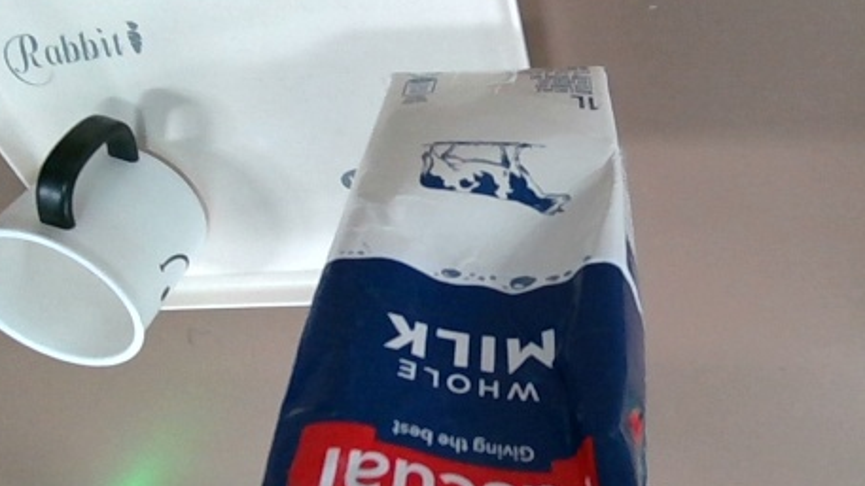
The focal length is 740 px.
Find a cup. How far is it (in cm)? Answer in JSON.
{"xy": [93, 248], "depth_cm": 34.8}
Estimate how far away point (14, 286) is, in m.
0.384
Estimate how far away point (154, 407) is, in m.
0.589
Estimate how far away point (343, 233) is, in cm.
17.2
